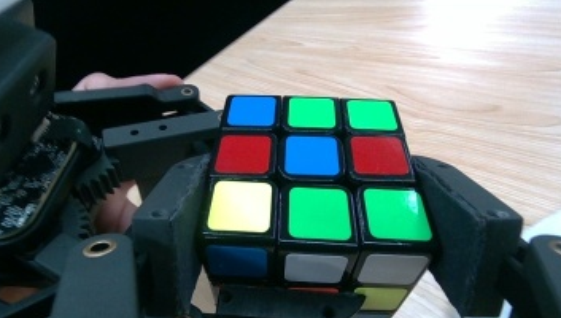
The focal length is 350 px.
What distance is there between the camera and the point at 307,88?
376 mm

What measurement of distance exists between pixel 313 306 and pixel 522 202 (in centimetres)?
19.2

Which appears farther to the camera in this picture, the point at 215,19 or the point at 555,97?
the point at 215,19

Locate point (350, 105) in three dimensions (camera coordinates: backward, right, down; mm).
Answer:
(-103, 21, -16)

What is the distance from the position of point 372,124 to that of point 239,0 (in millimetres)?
1263

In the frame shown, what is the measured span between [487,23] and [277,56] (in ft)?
0.784

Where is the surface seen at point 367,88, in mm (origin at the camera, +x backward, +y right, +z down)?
(-342, 87, -70)

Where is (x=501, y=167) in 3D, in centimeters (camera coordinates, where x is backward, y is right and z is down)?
(-23.3, 15.0, 0.6)

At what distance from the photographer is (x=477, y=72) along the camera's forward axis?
1.011 ft

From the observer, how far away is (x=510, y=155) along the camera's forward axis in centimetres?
23.8

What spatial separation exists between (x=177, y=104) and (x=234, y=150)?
60 mm

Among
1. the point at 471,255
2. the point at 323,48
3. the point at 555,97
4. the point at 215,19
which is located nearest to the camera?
the point at 471,255

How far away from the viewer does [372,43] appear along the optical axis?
0.400m

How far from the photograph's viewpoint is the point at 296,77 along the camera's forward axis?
399 mm

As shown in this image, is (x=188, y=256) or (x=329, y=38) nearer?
(x=188, y=256)

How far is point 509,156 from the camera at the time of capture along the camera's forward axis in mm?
237

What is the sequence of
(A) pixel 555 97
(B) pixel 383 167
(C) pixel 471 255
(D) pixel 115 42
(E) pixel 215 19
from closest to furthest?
1. (C) pixel 471 255
2. (B) pixel 383 167
3. (A) pixel 555 97
4. (D) pixel 115 42
5. (E) pixel 215 19

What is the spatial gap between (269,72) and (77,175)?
0.339 m

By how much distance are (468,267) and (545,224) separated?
0.178m

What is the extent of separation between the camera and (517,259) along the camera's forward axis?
62 mm

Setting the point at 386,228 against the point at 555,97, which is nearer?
the point at 386,228

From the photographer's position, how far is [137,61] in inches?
39.61

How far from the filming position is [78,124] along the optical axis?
0.113 meters
